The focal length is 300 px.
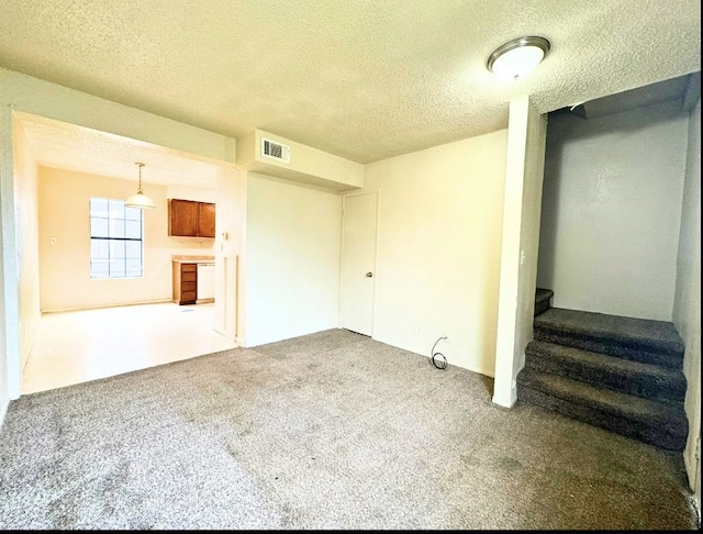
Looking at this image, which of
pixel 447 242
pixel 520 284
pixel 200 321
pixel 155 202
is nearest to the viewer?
pixel 520 284

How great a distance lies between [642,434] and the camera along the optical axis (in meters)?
2.08

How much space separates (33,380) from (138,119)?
2.65 m

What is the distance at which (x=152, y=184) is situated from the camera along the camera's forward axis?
6.43 meters

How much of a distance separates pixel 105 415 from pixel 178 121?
9.24ft

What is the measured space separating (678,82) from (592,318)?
7.01 feet

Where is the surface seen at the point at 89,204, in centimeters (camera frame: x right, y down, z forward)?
(-503, -119, 579)

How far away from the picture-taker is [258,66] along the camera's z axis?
2.16m

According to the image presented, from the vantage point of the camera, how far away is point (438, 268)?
3658 millimetres

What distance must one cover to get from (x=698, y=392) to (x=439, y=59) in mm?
2560

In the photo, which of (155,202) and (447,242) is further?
(155,202)

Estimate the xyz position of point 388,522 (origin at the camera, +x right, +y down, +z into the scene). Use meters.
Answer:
(0.17, 1.20, 1.41)

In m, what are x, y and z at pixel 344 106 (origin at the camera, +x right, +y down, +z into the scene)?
(-0.06, -1.45, 2.72)

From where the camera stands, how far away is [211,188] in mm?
6805

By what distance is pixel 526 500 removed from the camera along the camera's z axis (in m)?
1.57

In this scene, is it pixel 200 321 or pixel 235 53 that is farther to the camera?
pixel 200 321

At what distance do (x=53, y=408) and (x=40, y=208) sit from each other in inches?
191

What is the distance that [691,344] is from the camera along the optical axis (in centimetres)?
201

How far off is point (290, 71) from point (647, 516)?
11.0ft

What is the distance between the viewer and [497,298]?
10.4 ft

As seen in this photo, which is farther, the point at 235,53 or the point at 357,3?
the point at 235,53

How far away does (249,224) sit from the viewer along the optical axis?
12.6ft

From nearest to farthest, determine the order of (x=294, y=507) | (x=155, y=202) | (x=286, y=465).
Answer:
(x=294, y=507)
(x=286, y=465)
(x=155, y=202)
